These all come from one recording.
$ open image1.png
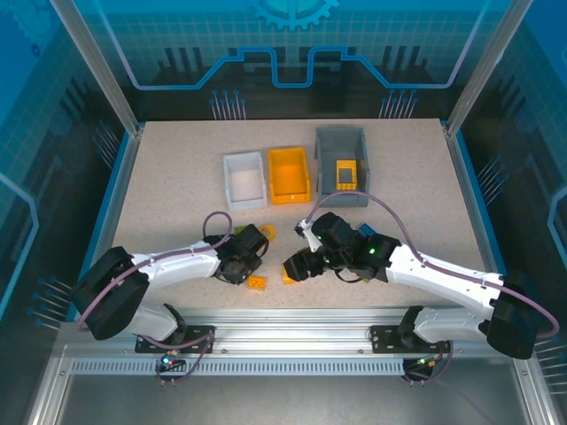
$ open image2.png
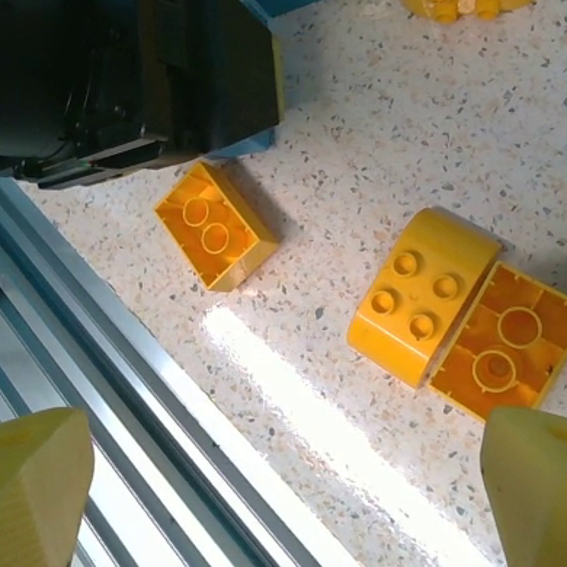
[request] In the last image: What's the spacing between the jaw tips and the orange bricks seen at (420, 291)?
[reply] 5 inches.
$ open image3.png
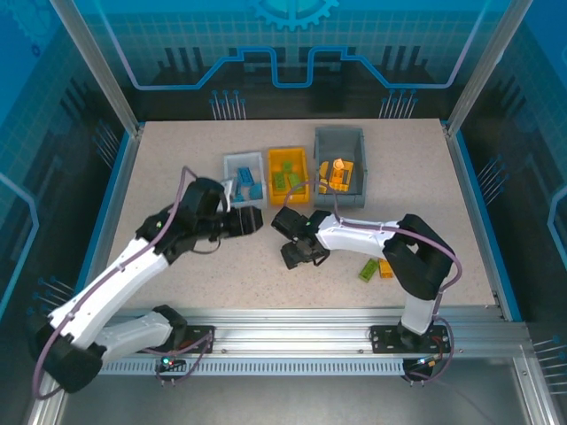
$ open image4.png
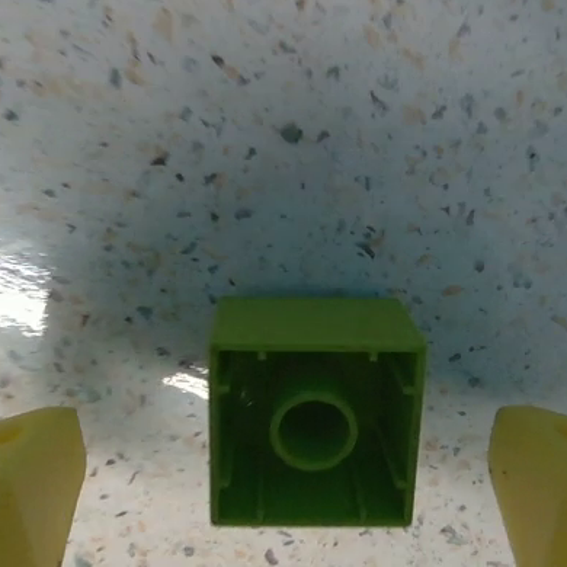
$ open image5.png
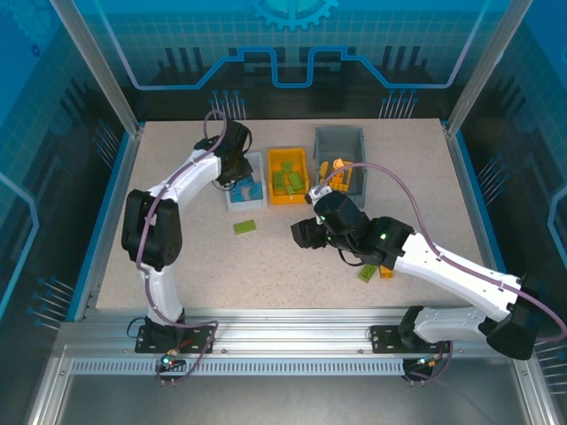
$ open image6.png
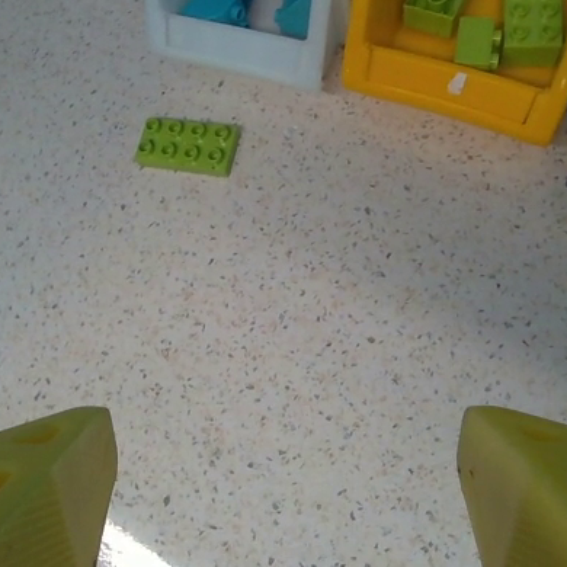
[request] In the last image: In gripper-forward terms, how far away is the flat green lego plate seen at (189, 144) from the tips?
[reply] I'd say 11 inches.
